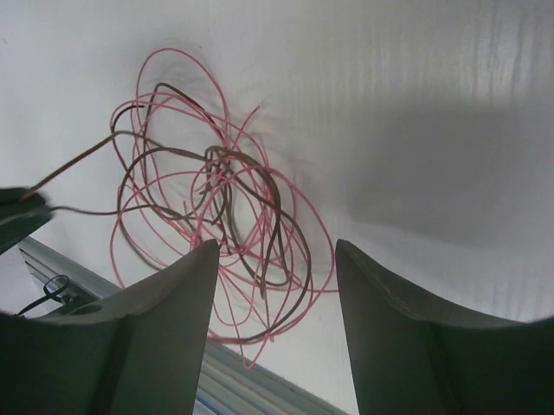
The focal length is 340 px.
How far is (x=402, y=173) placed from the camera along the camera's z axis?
0.137 m

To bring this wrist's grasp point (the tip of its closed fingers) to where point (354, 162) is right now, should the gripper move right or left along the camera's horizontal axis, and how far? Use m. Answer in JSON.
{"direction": "right", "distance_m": 0.035}

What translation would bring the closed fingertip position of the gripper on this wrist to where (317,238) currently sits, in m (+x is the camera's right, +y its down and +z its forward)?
(0.022, -0.004, 0.029)

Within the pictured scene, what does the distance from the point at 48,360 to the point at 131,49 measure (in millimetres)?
224

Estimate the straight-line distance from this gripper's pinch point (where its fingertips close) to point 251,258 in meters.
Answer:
0.072

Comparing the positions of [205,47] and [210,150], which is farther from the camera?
[210,150]

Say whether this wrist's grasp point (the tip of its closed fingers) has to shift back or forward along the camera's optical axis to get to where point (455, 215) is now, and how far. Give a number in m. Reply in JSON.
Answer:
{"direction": "back", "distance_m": 0.019}

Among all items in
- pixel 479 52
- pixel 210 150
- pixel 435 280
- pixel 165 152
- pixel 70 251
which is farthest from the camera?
pixel 70 251

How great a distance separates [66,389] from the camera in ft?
0.163

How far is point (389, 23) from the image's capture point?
120mm

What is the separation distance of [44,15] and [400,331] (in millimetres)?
352

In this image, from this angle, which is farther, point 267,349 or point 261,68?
point 267,349

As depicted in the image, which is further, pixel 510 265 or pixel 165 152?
pixel 165 152

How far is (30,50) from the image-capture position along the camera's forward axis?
1.034 ft

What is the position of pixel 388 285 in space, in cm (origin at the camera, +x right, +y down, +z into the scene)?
(3.0, 2.0, 9.2)

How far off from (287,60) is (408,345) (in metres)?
0.129

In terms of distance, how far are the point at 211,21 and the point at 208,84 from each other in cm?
3.1

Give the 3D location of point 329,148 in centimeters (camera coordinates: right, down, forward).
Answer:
(2.3, -2.9, 15.4)

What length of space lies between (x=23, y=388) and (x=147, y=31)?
0.699 ft

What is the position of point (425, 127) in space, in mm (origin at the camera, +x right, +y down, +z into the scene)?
(55, -32, 125)

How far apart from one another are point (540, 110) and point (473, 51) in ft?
0.090

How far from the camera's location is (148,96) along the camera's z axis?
0.225 metres

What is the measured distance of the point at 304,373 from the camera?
23.0cm

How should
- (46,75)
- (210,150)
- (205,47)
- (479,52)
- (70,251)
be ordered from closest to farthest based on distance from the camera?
(479,52)
(205,47)
(210,150)
(46,75)
(70,251)

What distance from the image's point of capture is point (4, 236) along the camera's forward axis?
0.412 feet

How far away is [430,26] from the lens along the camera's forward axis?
0.113 m

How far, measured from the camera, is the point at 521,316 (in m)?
0.128
